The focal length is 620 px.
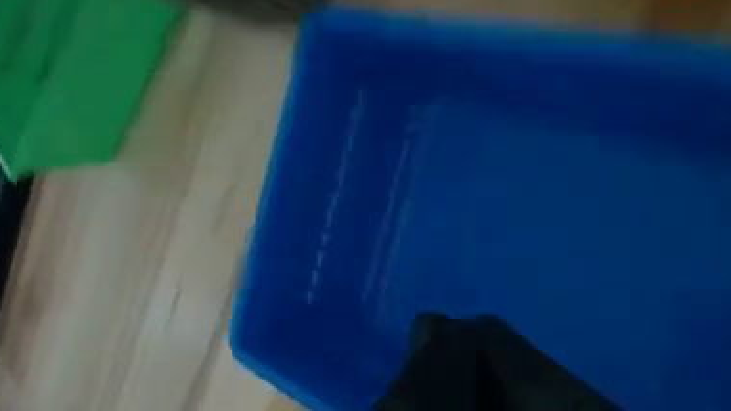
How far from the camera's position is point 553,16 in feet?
0.752

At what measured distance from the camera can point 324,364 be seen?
20.6 cm

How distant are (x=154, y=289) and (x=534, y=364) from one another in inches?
12.68

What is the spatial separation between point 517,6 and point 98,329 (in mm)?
318

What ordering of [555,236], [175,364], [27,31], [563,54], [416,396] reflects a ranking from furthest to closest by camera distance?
[27,31] > [175,364] > [555,236] > [563,54] > [416,396]

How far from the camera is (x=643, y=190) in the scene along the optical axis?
19.3 centimetres

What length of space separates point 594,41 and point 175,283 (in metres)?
0.279

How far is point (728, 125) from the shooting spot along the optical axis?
0.152 metres

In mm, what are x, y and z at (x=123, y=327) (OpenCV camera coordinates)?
(-145, 74, 383)

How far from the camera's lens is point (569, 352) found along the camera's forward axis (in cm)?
20.3

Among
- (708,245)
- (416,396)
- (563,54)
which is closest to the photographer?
(416,396)

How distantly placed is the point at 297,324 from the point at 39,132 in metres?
0.226

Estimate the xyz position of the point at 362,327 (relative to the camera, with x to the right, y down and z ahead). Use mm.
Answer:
(-1, 47, 239)

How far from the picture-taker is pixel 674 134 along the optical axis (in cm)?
17.9

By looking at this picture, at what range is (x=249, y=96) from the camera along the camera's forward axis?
33.4 cm

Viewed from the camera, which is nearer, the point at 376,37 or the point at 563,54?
the point at 563,54

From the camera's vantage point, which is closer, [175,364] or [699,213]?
[699,213]

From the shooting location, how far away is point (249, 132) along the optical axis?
33.1cm

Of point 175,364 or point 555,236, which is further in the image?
point 175,364

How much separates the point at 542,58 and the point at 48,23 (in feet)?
1.284

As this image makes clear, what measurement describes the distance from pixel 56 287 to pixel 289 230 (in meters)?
0.301

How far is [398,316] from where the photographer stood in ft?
0.791

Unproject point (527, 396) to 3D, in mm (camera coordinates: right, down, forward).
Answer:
(19, 23, 71)
